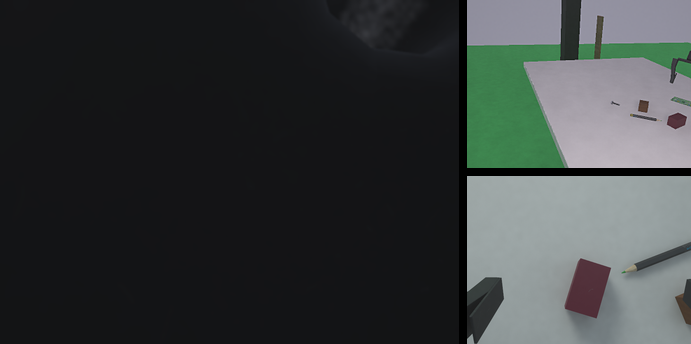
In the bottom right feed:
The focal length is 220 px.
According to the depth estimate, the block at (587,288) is 9 inches from the camera.
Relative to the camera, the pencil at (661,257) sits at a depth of 10 inches.
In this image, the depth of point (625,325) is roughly 10 inches.
